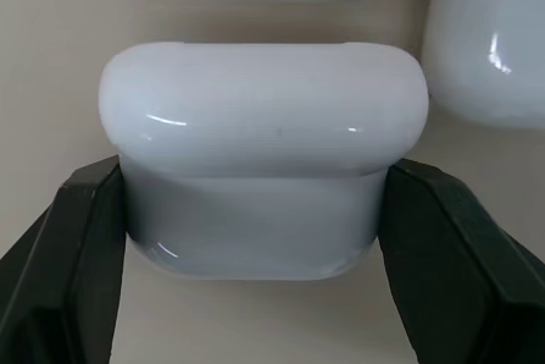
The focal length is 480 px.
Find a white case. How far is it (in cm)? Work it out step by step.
Pixel: (262, 142)
Edges: (120, 161), (395, 161)
Span in the image = 395 − 120 = 275 px
Physical span ≈ 4.6 cm
Distance = focal length × physical span / span in the image = 480 × 4.6 / 275 = 8.0 cm
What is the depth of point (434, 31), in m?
0.077
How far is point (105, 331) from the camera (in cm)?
7.5
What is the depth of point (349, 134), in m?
0.073
